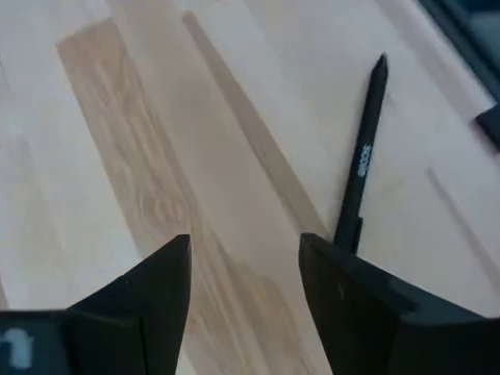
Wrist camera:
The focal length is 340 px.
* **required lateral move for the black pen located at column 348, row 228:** right
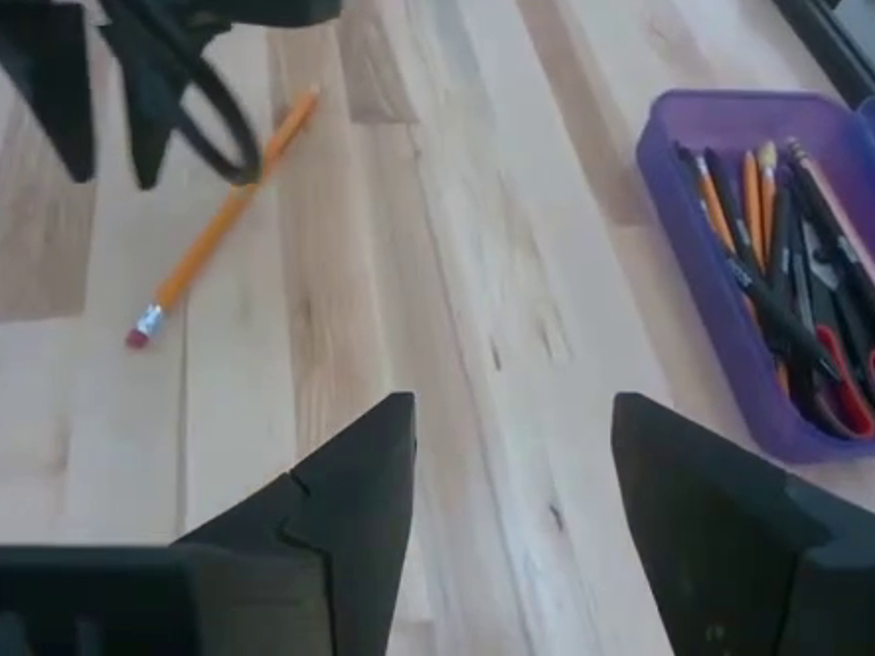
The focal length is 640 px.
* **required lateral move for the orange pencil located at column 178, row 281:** left
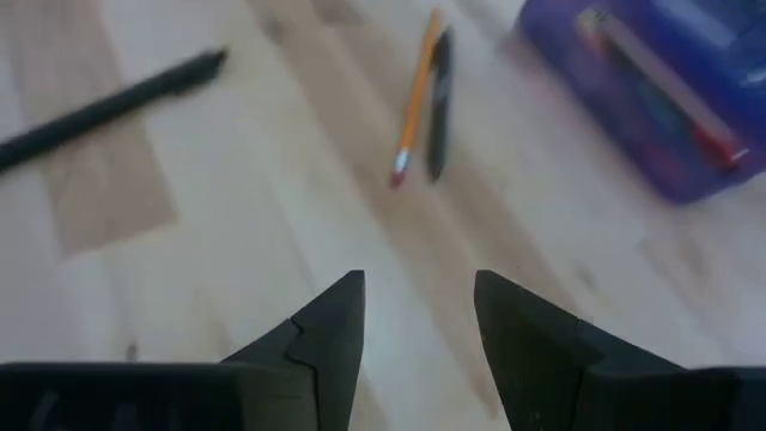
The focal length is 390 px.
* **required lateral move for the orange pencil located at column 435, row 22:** right
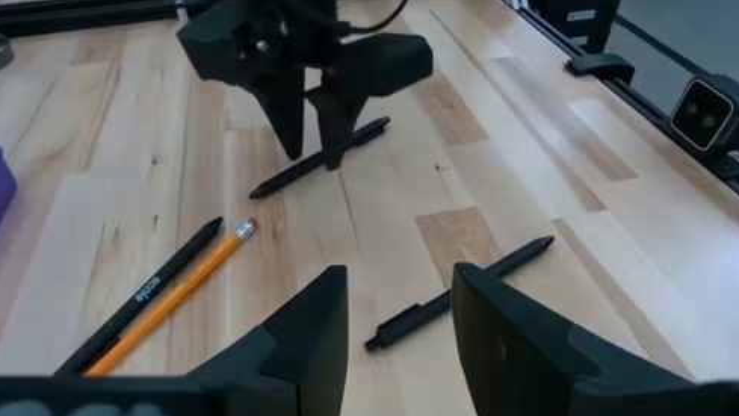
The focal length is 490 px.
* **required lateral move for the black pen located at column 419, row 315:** right
